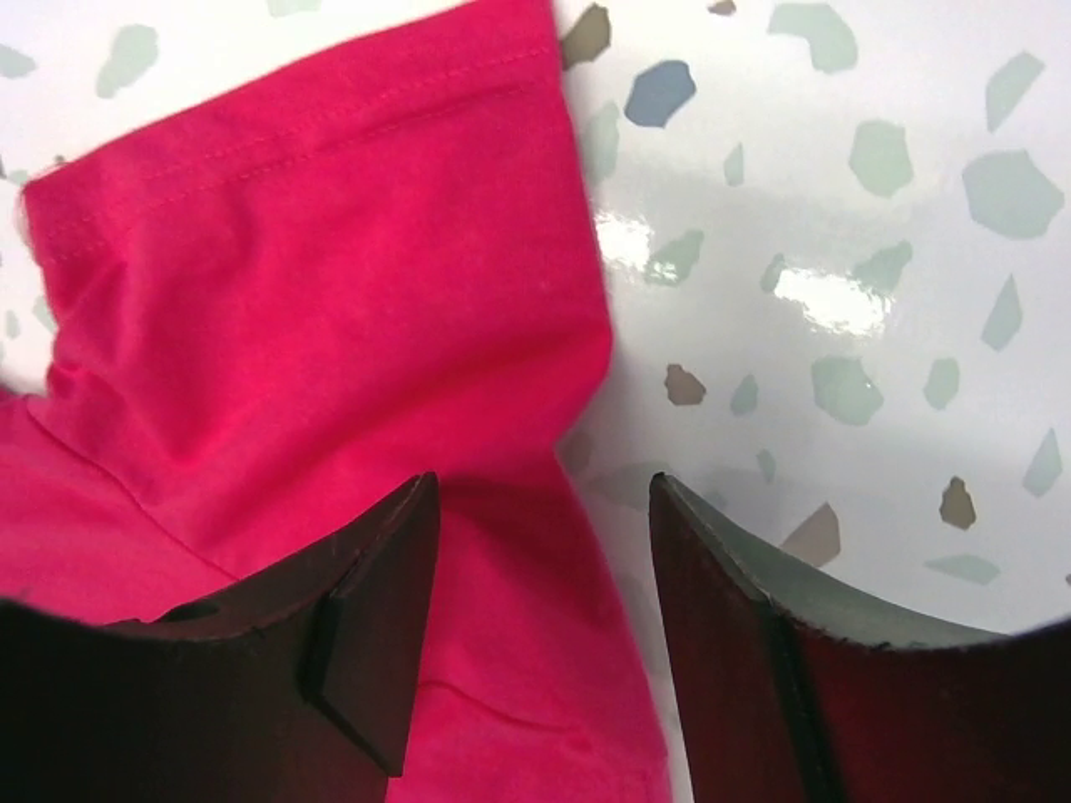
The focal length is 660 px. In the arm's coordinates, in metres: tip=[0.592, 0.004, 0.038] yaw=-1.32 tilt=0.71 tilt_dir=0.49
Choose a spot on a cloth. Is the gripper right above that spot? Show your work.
Cloth: pixel (377, 208)
Going straight down, the gripper lands at: (556, 471)
Error right in the picture ≈ -0.044 m
Error up in the picture ≈ 0.064 m
Picture right, in the arm's axes = (cos(yaw), sin(yaw)) = (cos(-1.32), sin(-1.32)) = (0.248, -0.969)
Picture up, in the arm's axes = (-sin(yaw), cos(yaw)) = (0.969, 0.248)
Move = error right · picture right + error up · picture up = -0.044 · (0.248, -0.969) + 0.064 · (0.969, 0.248) = (0.051, 0.059) m
Goal = tip + move = (0.592, 0.004) + (0.051, 0.059) = (0.643, 0.063) m
Distance to move = √(0.051² + 0.059²) = 0.078 m
Lined up (within 0.02 m)? 0.078 ≥ 0.02, so no
